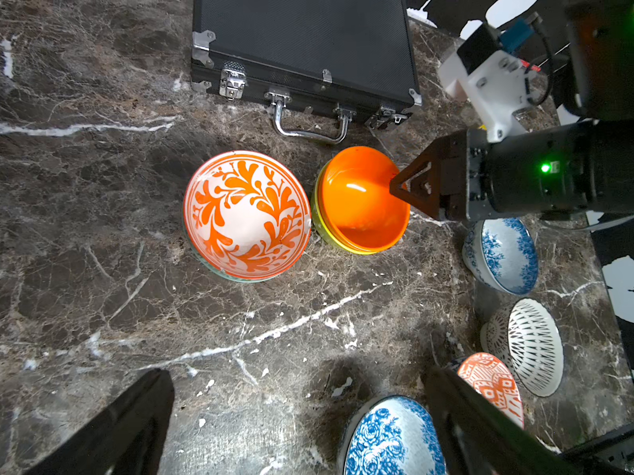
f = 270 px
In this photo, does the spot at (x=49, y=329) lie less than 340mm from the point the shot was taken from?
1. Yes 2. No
1
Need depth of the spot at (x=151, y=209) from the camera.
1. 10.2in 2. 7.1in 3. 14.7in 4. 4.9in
1
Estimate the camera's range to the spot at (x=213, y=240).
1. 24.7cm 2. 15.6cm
1
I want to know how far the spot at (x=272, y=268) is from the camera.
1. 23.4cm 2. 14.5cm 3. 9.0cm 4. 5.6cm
1
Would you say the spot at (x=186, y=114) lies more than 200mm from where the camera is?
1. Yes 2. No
1
